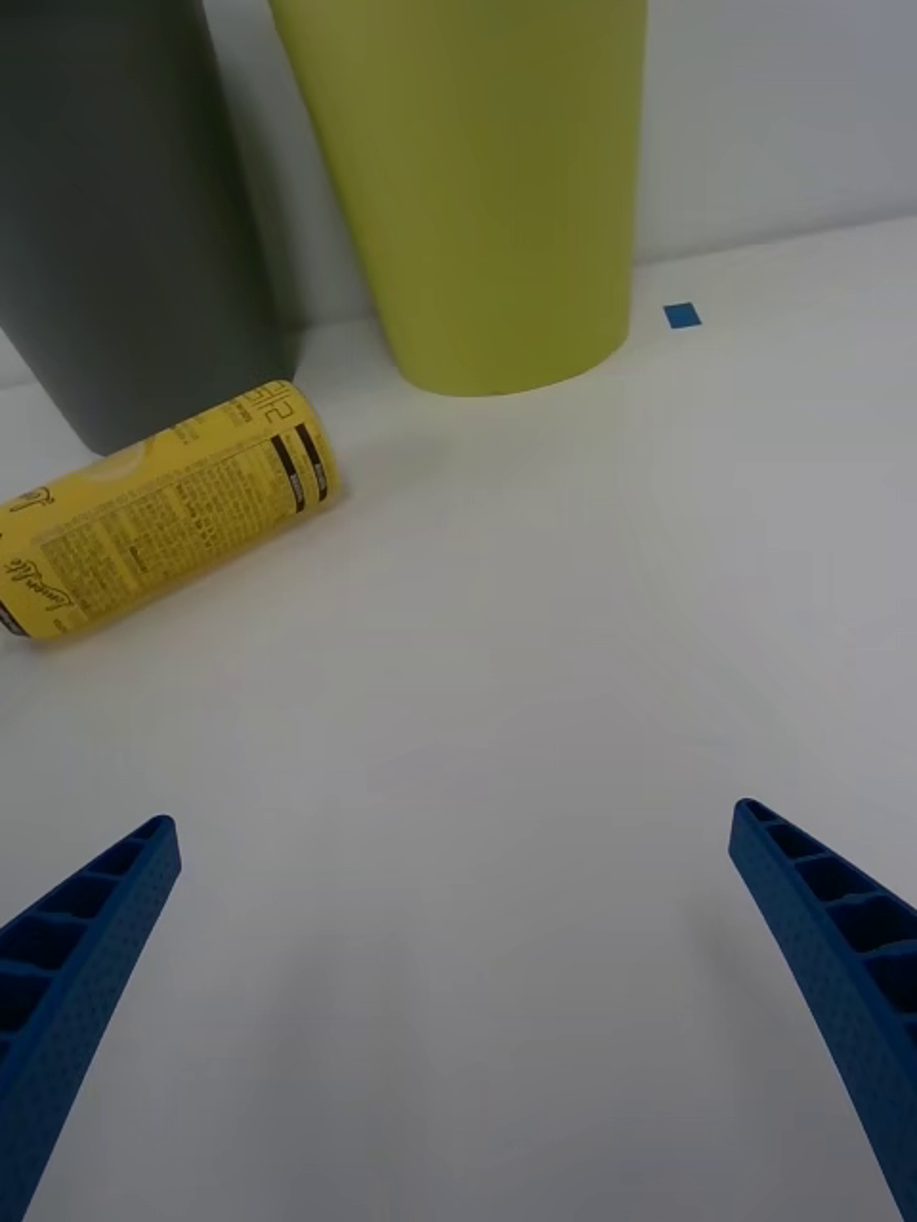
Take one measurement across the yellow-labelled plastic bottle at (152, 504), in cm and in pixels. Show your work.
True size: about 6.3 cm
Endpoints: (127, 449), (185, 576)
Size in pixels = sqrt((185 - 127)^2 + (576 - 449)^2) = 140 px
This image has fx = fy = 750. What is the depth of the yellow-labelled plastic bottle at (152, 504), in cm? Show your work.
Depth = focal length * true size / size in pixels = 750 * 6.3 / 140 = 33.8 cm
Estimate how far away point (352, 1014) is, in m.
0.20
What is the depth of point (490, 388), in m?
0.45
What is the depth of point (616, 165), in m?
0.38
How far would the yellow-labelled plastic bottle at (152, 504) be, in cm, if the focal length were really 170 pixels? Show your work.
Depth = focal length * true size / size in pixels = 170 * 6.3 / 140 = 7.7 cm
